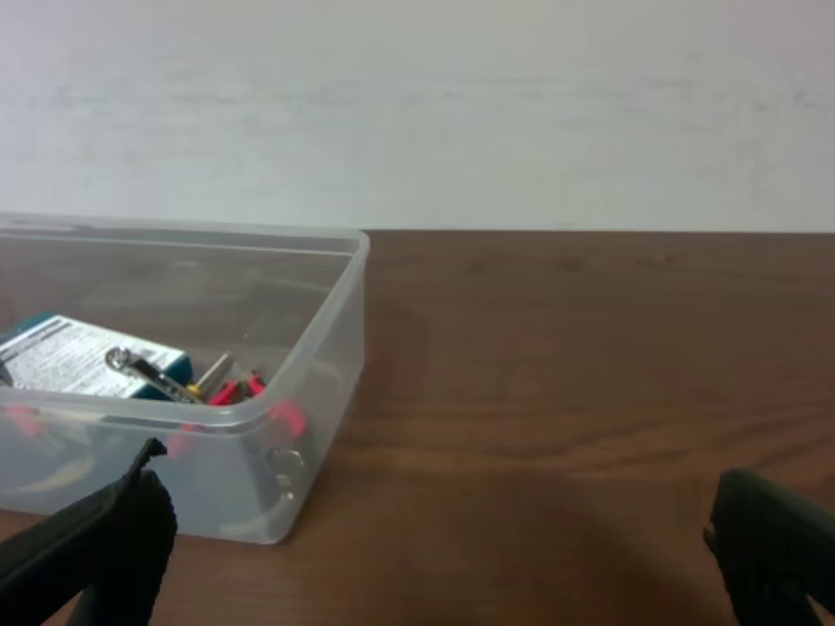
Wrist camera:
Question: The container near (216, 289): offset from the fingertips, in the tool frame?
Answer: You'd move 0.162 meters left, 0.085 meters down and 0.307 meters forward.

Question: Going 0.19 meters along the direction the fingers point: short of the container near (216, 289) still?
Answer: Yes

